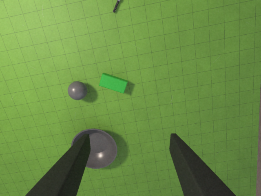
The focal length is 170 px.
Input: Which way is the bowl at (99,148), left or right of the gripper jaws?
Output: left
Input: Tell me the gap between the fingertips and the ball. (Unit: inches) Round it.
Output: 9
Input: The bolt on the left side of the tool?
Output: Yes.
